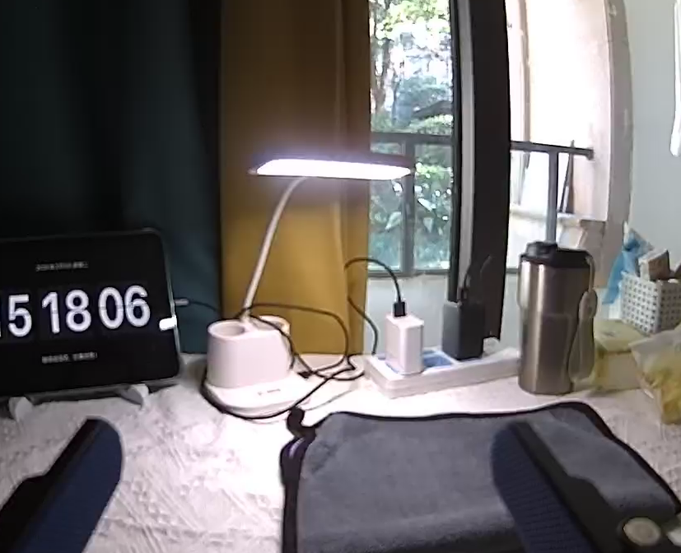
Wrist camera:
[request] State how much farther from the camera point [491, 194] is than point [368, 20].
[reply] ~205 millimetres.
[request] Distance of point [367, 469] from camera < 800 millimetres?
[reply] Yes.
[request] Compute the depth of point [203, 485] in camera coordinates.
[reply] ~361 millimetres.
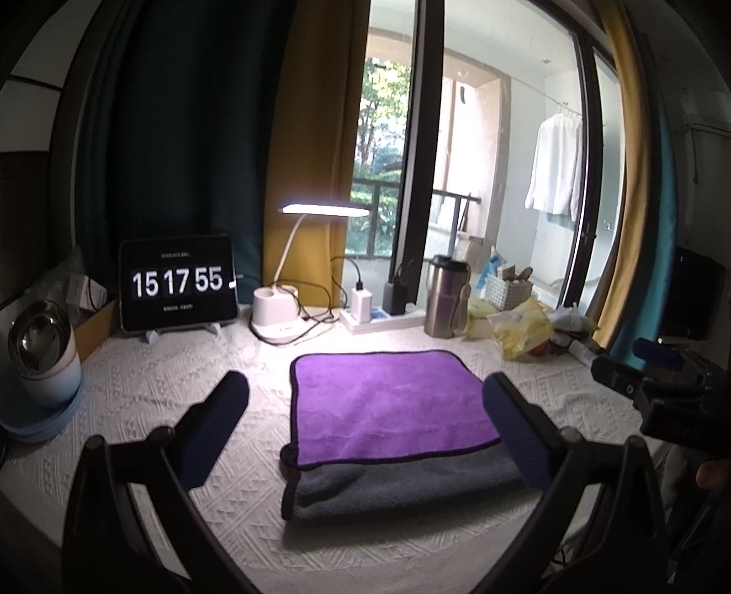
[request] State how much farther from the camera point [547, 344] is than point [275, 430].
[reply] ~197 millimetres.
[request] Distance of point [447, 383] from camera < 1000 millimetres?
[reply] Yes.
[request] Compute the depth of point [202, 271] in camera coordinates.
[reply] ~484 millimetres.
